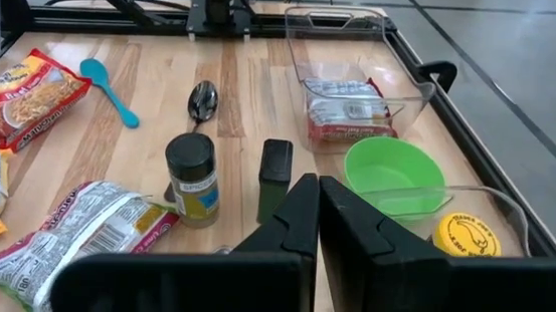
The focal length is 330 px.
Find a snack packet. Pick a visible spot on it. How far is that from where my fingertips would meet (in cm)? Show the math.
Where the fingertips would meet: pixel (321, 189), depth ≈ 10.9 cm
Snack packet: pixel (17, 104), depth ≈ 40.9 cm
Ahead = object depth − fingertip depth = 40.9 − 10.9 = 30.0 cm
Right of the fingertips ≈ -35.4 cm
Down from the fingertips ≈ -5.5 cm
Straight-line distance = √(ahead² + right² + down²) = √(30.0² + (-35.4)² + (-5.5)²) = 46.7 cm
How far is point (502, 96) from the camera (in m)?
2.25
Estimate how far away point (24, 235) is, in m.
0.33
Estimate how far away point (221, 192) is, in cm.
39.5
